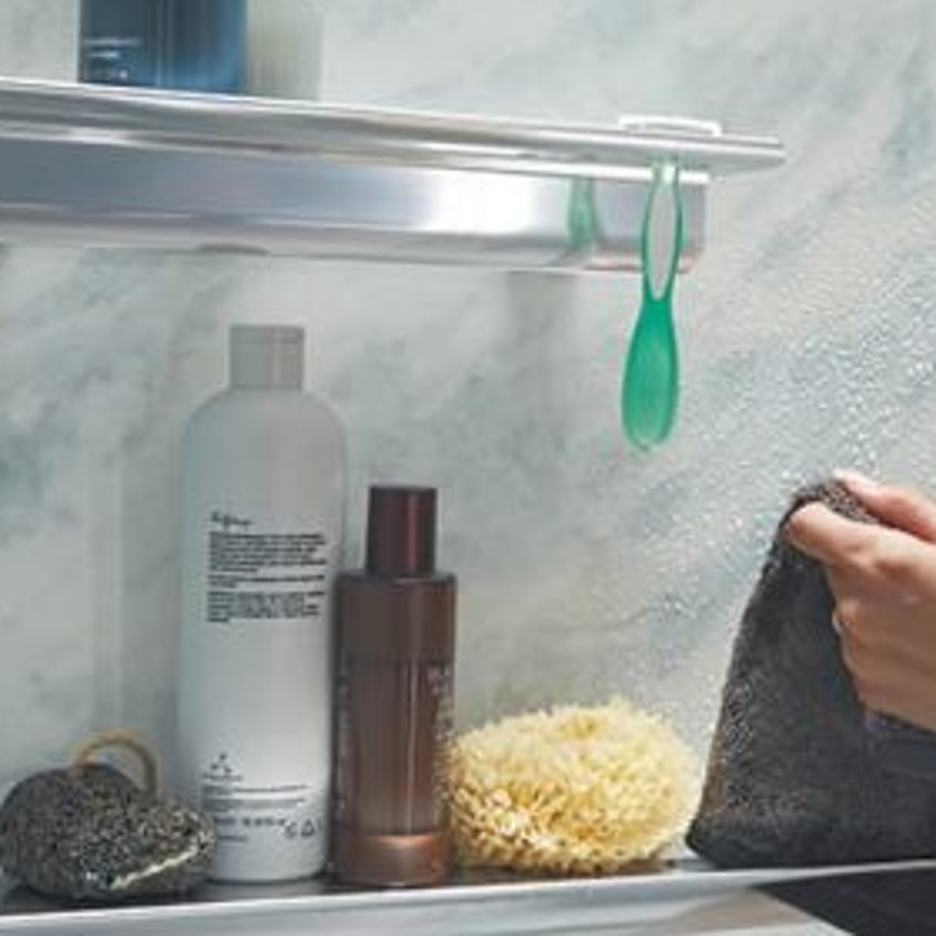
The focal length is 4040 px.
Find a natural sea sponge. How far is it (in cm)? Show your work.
Position in the image: (569, 790)
Edge pixels: (449, 803), (693, 777)
Apparent span = sqrt((693 - 449)^2 + (803 - 777)^2) = 245 px
Physical span: about 10.0 cm
Distance = focal length * physical span / apparent span = 4040 * 10.0 / 245 = 164.9 cm
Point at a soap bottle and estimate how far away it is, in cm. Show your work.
Position in the image: (259, 610)
Edge pixels: (259, 877), (265, 329)
Apparent span = sqrt((265 - 259)^2 + (877 - 329)^2) = 548 px
Physical span: about 21.8 cm
Distance = focal length * physical span / apparent span = 4040 * 21.8 / 548 = 160.7 cm
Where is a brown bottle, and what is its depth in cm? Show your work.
Position in the image: (392, 700)
Edge pixels: (386, 884), (402, 486)
Apparent span = sqrt((402 - 386)^2 + (884 - 486)^2) = 398 px
Physical span: about 16.0 cm
Distance = focal length * physical span / apparent span = 4040 * 16.0 / 398 = 162.4 cm
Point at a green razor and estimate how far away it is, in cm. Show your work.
Position in the image: (656, 315)
Edge pixels: (646, 446), (666, 162)
Apparent span = sqrt((666 - 646)^2 + (446 - 162)^2) = 285 px
Physical span: about 11.7 cm
Distance = focal length * physical span / apparent span = 4040 * 11.7 / 285 = 165.9 cm
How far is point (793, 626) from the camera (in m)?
1.666
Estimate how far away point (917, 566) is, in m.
1.592
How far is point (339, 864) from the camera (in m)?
1.624
